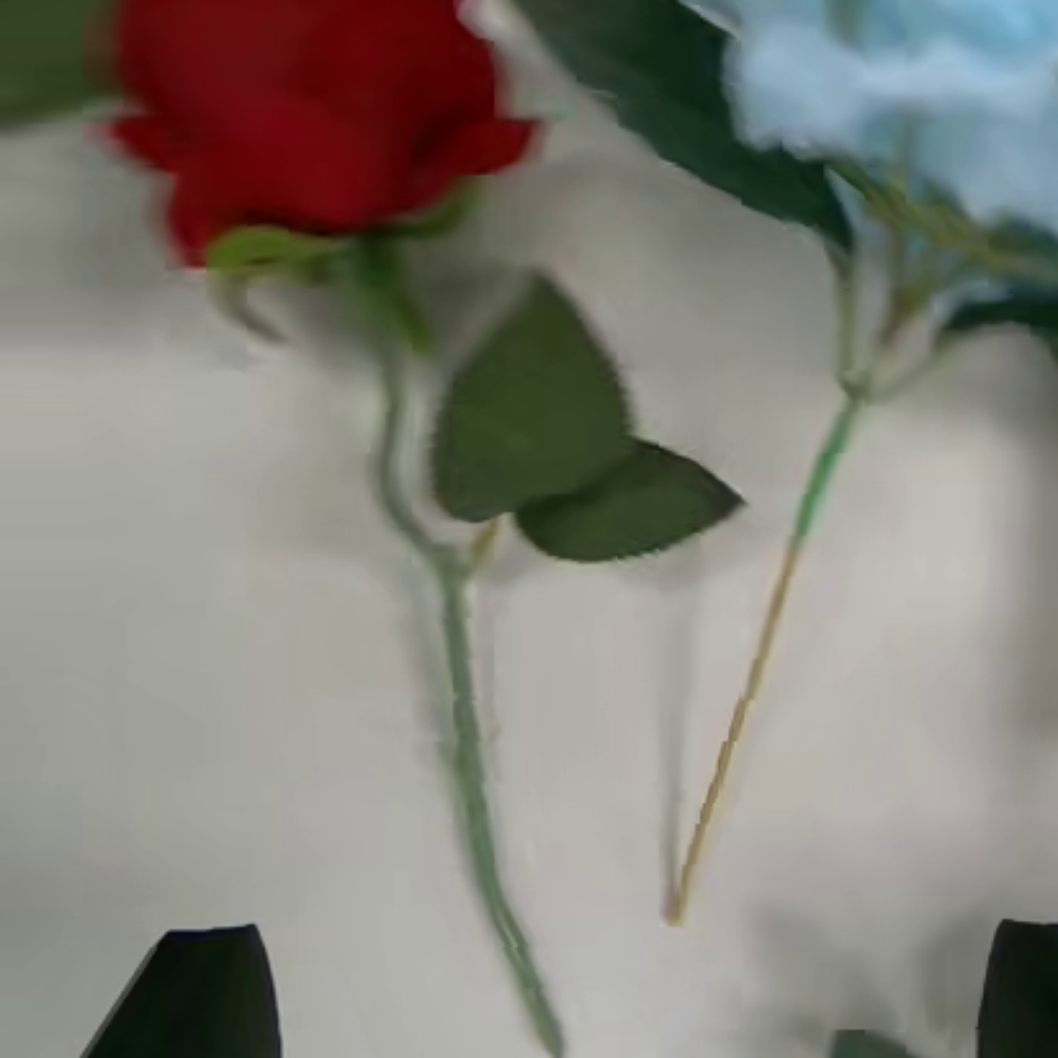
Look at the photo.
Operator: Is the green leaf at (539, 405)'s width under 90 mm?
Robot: yep
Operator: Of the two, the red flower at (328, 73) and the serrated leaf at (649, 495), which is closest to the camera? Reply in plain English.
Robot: The red flower is closest.
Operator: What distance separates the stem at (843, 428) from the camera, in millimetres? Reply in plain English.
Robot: I'd say 273 mm.
